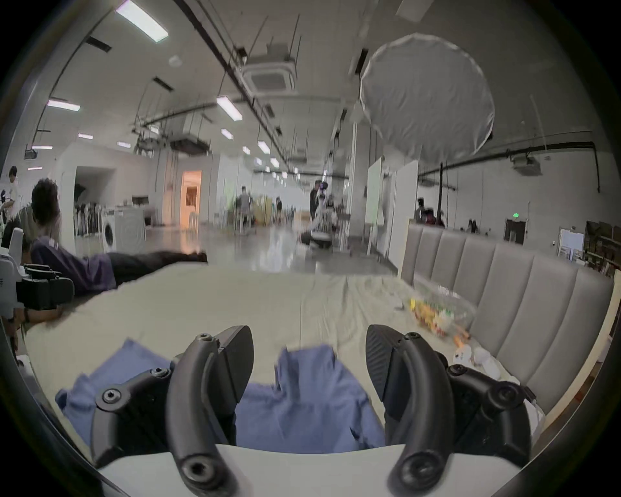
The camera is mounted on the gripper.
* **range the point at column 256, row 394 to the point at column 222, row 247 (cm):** 396.8
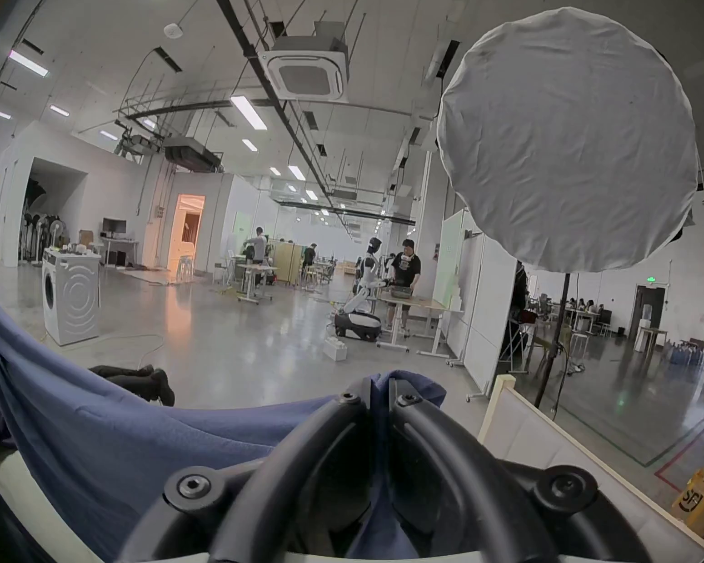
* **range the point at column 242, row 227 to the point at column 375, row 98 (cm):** 500.4
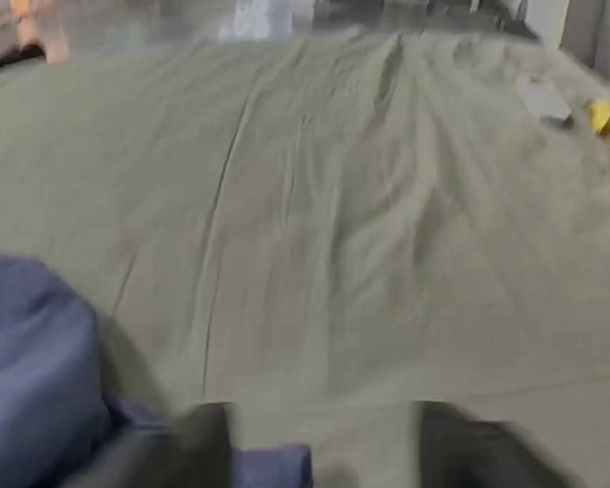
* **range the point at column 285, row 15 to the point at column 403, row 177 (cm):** 306.3
